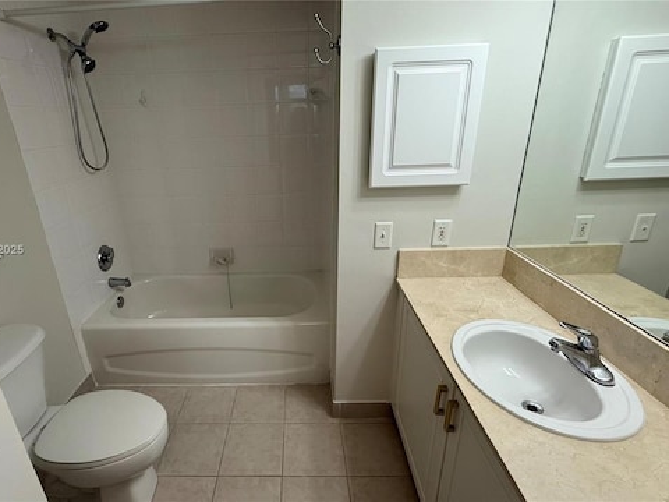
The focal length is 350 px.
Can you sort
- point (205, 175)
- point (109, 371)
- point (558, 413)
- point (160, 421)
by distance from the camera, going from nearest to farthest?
point (558, 413) → point (160, 421) → point (109, 371) → point (205, 175)

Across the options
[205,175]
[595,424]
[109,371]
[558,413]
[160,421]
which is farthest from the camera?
[205,175]

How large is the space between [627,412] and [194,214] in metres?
2.31

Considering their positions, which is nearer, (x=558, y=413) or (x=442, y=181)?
(x=558, y=413)

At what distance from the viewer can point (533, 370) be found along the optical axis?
1179mm

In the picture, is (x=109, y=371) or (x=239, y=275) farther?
(x=239, y=275)

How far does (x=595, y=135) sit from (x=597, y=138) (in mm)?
11

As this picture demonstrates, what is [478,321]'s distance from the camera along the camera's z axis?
1.25 metres

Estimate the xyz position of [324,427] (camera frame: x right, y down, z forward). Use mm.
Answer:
(-68, 896, 1773)

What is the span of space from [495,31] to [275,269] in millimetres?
1874

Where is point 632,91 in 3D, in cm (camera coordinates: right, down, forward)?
(84, -46, 113)

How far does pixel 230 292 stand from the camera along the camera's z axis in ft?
8.39

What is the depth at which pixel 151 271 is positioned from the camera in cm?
248

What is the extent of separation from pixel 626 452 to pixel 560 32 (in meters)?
1.27

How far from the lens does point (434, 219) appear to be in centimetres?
149

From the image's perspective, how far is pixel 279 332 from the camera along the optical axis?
1916 mm

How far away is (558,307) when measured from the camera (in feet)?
4.22

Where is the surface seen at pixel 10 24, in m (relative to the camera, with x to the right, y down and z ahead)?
(-1.41, -0.98, 1.34)

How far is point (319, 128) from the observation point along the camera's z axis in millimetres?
2247

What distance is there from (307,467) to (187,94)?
2.19 meters

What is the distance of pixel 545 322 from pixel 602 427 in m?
0.46

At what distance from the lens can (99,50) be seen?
6.37ft

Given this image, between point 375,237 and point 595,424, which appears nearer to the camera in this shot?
point 595,424
